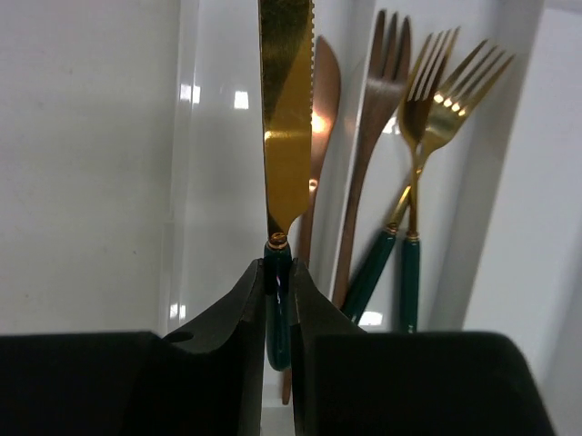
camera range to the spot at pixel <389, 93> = 7.6 inches.
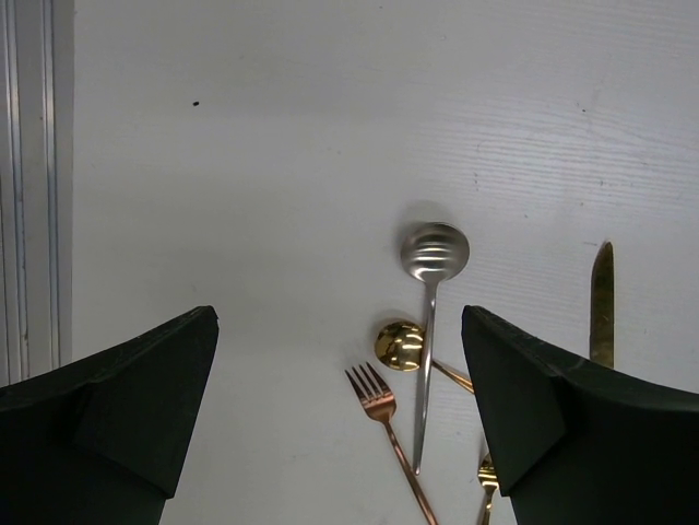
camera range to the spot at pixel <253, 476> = 14.5 inches.
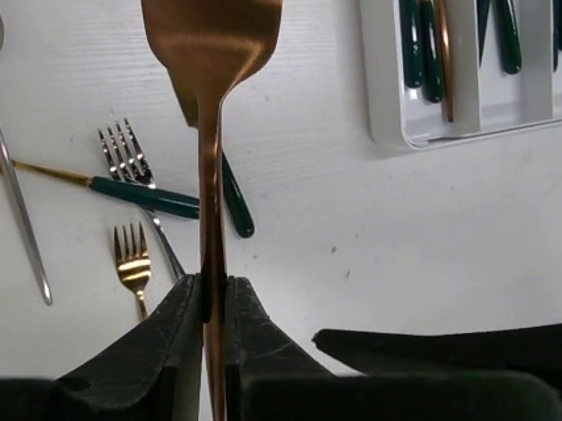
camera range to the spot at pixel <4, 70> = 12.4 inches.
